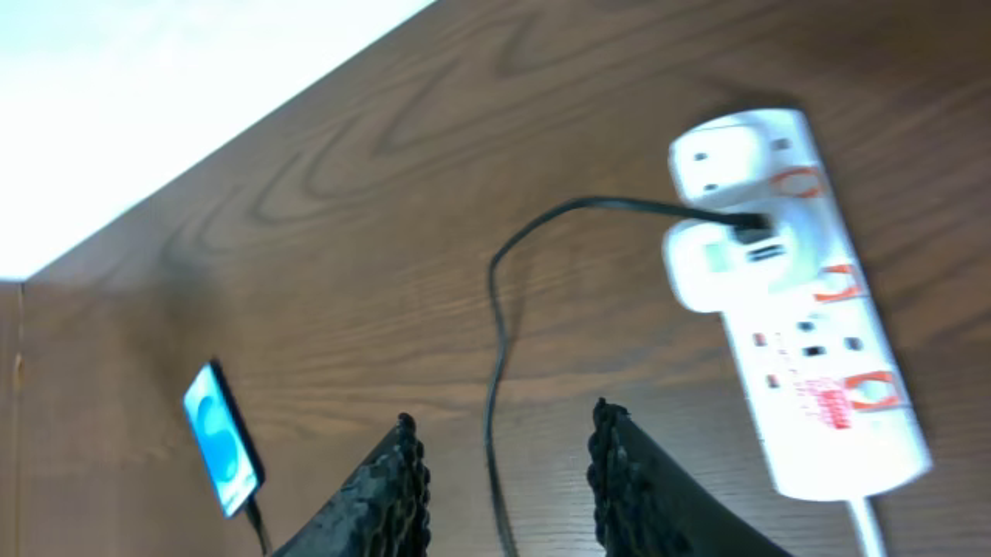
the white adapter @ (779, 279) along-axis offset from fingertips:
14 centimeters.
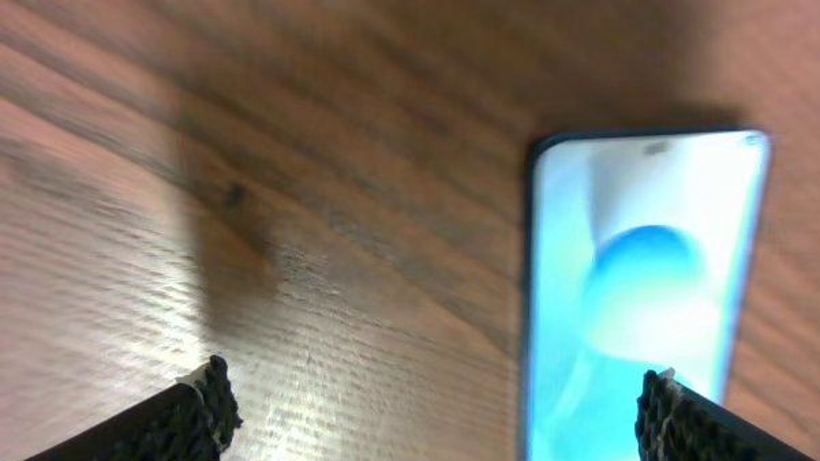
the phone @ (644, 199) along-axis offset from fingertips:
5 centimeters.
